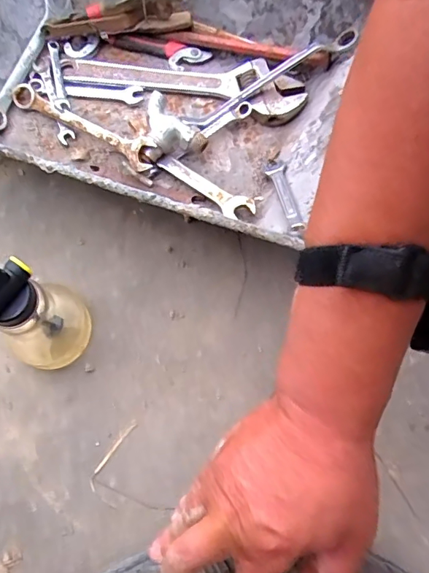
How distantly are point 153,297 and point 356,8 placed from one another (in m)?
0.359

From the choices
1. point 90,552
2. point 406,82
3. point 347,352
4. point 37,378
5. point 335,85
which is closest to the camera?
point 406,82

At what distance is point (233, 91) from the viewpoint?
1.769ft

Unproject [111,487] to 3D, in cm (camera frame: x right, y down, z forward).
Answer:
(-9.3, 18.3, 42.7)

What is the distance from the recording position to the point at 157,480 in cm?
43.1

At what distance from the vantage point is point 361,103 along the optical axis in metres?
0.232

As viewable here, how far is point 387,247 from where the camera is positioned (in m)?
0.237

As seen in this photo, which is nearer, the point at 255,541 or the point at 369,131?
the point at 369,131

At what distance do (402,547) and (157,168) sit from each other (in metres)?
0.426

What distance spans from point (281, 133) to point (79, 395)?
355 millimetres

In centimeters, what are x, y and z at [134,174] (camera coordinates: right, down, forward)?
(-8.5, -11.8, 50.0)

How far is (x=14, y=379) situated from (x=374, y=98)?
0.393m

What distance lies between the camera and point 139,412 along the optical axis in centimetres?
44.9

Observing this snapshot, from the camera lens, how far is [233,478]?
0.287 metres

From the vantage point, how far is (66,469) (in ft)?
1.406

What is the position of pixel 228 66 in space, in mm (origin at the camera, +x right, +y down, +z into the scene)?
(16, -254, 557)

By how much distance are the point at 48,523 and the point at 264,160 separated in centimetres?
42.0

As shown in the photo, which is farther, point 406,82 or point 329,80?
point 329,80

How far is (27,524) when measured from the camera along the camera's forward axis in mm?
413

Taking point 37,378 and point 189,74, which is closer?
point 37,378

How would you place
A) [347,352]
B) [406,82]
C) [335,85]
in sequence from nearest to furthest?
[406,82], [347,352], [335,85]

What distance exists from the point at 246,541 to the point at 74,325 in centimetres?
26.5

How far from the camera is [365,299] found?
0.822 ft
